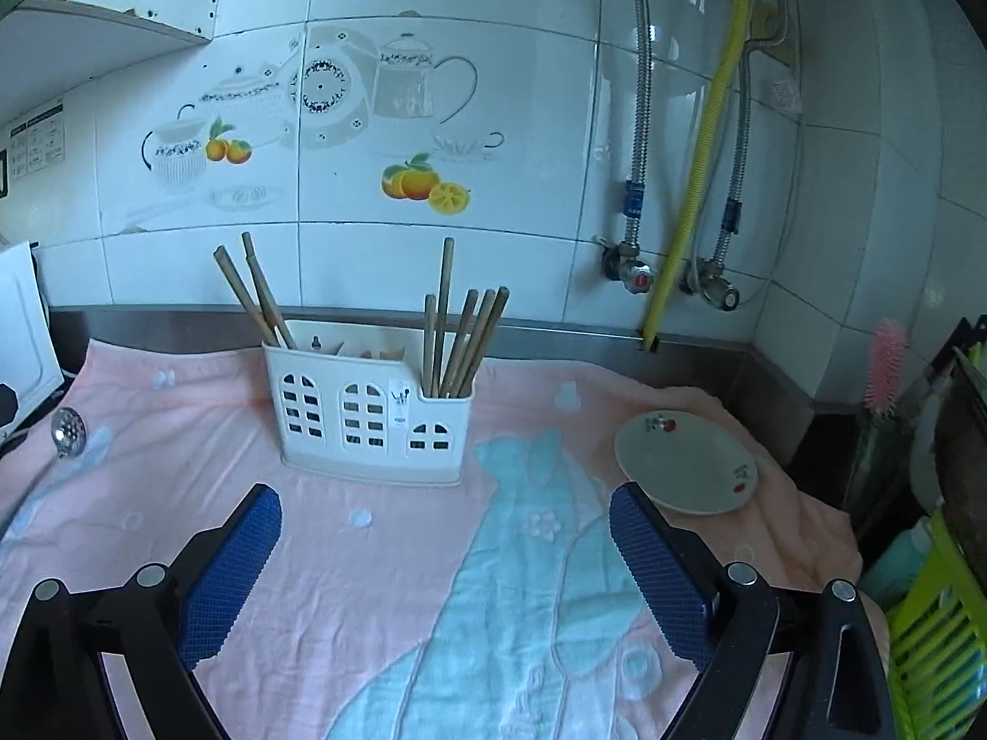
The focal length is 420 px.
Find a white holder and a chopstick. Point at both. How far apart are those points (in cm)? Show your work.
White holder: at (353, 413), depth ≈ 37.8 cm
Chopstick: at (228, 268), depth ≈ 30.3 cm
Gap in the image plane ≈ 15.3 cm
Depth gap = 37.8 − 30.3 = 7.5 cm
Straight-line distance = √(gap in the image plane² + depth gap²) = √(15.3² + 7.5²) = 17.0 cm
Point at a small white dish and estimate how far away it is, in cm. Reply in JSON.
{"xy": [685, 460], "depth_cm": 44.7}
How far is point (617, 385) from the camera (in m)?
0.51
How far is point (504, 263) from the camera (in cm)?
48.7
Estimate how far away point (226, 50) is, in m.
0.34
